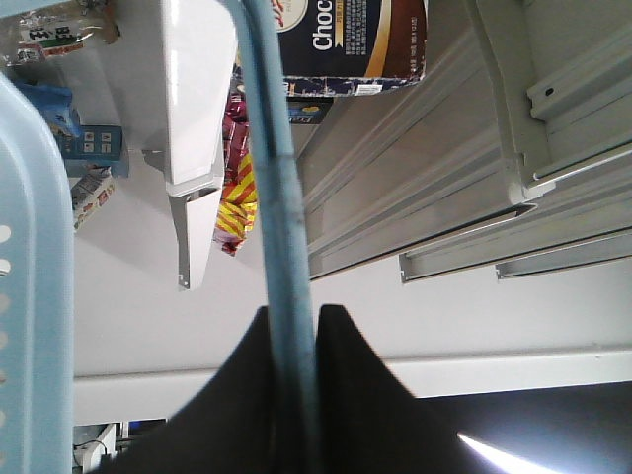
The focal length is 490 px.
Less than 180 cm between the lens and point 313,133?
yes
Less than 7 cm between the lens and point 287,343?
no
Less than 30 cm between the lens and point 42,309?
yes
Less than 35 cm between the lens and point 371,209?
no
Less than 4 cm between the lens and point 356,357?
no
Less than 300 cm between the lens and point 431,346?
yes
